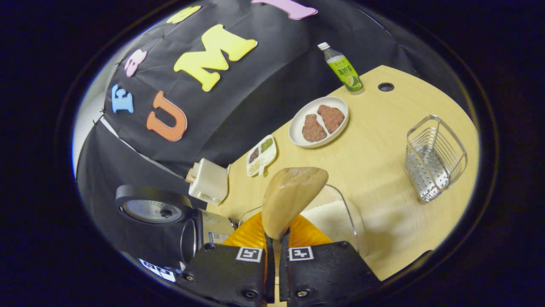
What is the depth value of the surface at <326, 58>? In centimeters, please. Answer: From the viewpoint of this photo, the surface at <326, 58> is 26.5 cm away.
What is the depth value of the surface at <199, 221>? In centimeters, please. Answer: From the viewpoint of this photo, the surface at <199, 221> is 27.2 cm away.
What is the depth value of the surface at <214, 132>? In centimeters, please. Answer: From the viewpoint of this photo, the surface at <214, 132> is 67.1 cm away.
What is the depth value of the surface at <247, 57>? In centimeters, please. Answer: From the viewpoint of this photo, the surface at <247, 57> is 42.2 cm away.
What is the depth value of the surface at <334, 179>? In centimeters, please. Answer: From the viewpoint of this photo, the surface at <334, 179> is 27.0 cm away.
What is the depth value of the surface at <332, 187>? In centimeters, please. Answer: From the viewpoint of this photo, the surface at <332, 187> is 26.2 cm away.
